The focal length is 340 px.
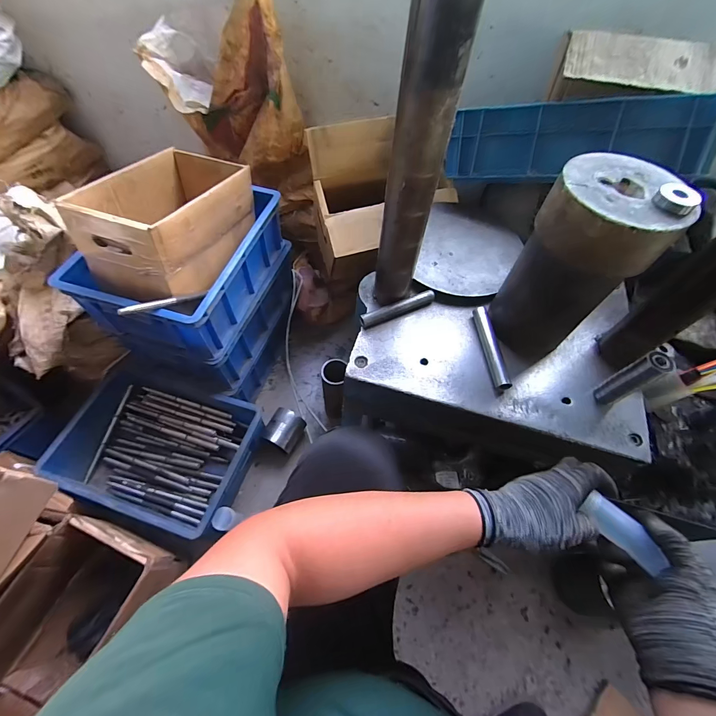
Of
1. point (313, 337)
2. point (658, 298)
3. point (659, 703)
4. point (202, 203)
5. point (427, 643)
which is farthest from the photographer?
point (313, 337)

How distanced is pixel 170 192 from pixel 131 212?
0.394ft

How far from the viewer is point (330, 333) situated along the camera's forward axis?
1172 millimetres

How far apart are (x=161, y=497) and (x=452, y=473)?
69.4 centimetres

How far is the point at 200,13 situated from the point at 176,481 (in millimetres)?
1139

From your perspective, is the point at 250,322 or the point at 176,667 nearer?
the point at 176,667

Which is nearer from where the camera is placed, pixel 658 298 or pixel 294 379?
pixel 658 298

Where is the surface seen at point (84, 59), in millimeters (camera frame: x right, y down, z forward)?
(-839, -915, 1053)

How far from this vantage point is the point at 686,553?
1.121 ft

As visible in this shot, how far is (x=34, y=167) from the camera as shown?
1087mm

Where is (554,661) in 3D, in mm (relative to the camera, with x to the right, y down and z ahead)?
(413, 637, 720)

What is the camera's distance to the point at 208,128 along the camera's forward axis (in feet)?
3.173

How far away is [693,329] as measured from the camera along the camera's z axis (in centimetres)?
67.7

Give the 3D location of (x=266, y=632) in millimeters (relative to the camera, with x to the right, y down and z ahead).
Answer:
(-64, 192, 241)

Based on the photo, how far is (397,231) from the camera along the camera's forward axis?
0.481m

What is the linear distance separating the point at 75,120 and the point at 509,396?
5.286 ft

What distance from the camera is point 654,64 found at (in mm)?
568

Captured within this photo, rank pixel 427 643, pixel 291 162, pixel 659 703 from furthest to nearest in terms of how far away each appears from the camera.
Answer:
1. pixel 291 162
2. pixel 427 643
3. pixel 659 703

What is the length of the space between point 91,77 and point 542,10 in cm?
135.2

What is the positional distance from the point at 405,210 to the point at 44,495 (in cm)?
75.2

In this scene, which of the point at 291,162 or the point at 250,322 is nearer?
the point at 250,322

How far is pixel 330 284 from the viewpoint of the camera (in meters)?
1.103

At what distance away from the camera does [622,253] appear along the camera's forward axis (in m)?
0.389
